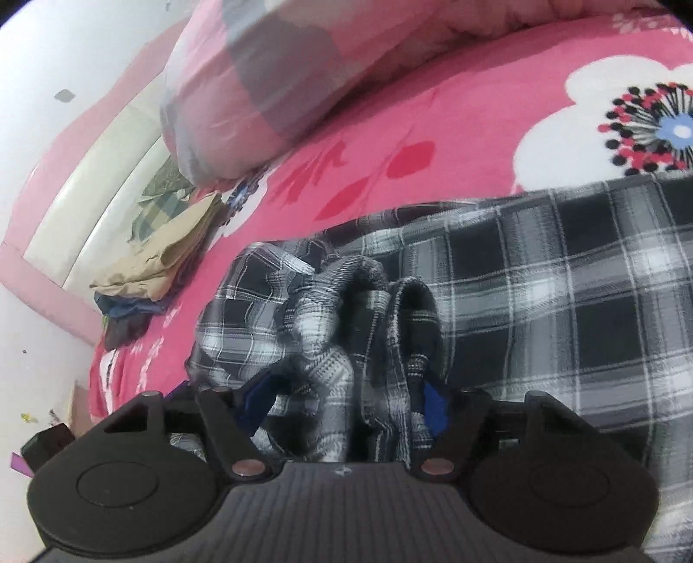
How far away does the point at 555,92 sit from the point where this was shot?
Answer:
Roughly 178 millimeters.
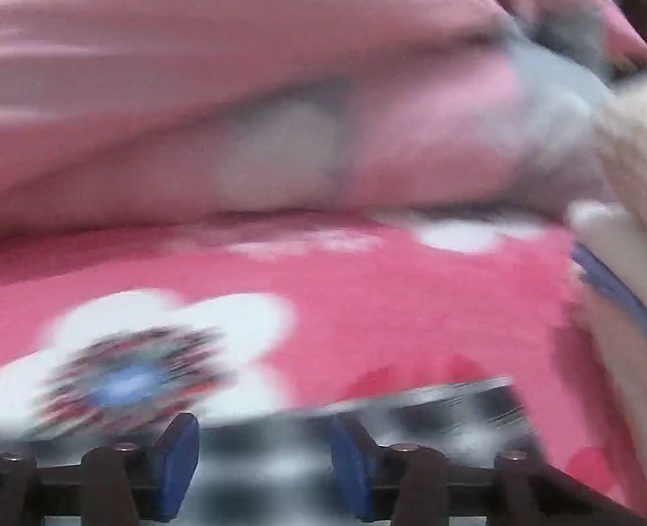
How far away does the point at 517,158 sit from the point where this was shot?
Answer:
Roughly 513 millimeters.
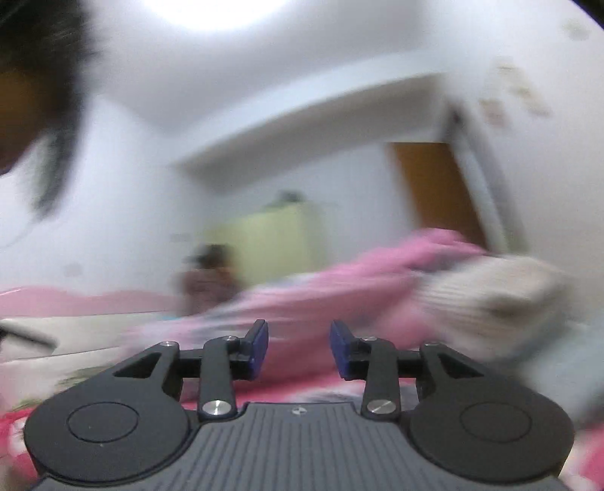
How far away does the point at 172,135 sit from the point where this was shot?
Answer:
Roughly 2563 millimeters.
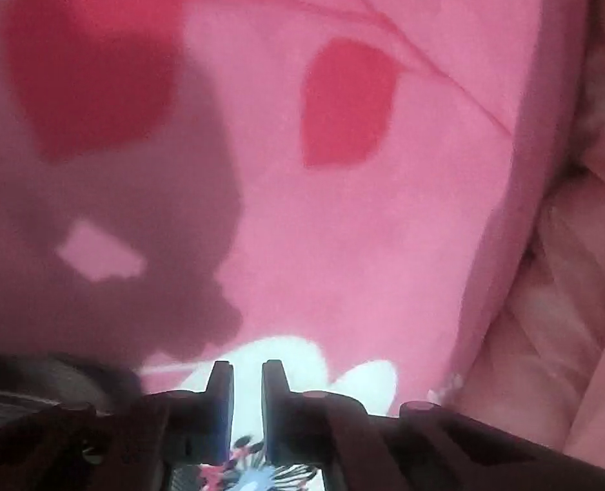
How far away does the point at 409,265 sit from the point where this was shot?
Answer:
Roughly 194 millimeters.
